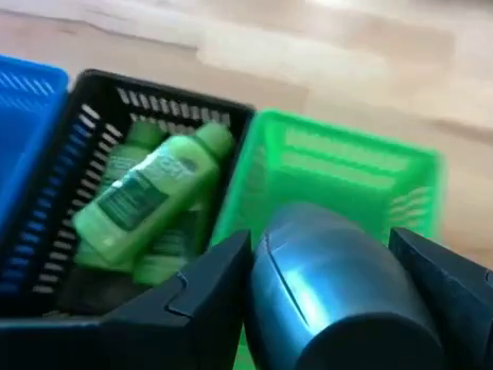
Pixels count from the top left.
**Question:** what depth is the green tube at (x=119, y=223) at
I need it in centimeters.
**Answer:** 18.3 centimeters

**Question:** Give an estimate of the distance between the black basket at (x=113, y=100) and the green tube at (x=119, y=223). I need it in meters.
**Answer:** 0.091 meters

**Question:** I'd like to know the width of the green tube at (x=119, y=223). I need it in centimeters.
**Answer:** 3.6 centimeters

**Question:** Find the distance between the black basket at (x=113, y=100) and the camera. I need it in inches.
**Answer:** 8.8 inches

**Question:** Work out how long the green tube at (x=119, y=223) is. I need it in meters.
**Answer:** 0.097 meters

